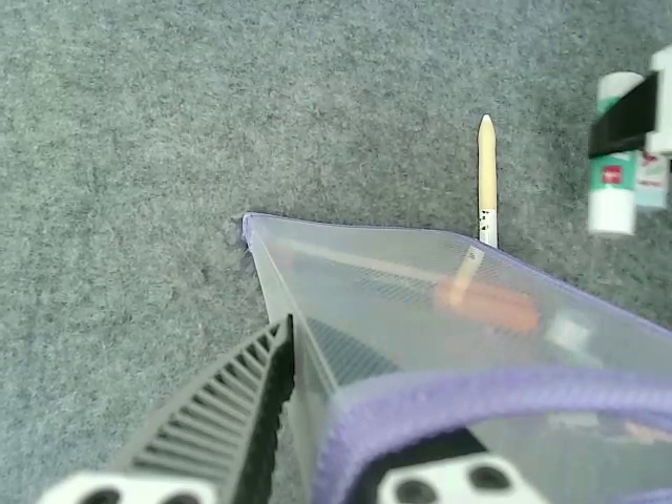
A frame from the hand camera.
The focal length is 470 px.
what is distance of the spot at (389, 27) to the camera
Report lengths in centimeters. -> About 32 cm.
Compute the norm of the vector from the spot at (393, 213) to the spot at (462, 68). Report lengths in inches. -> That's roughly 5 in.
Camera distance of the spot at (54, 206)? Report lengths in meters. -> I'd estimate 0.25 m.
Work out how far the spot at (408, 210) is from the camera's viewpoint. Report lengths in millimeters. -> Estimated at 296 mm.
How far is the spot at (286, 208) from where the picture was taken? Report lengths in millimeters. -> About 280 mm.
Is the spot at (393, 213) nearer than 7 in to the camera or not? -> no
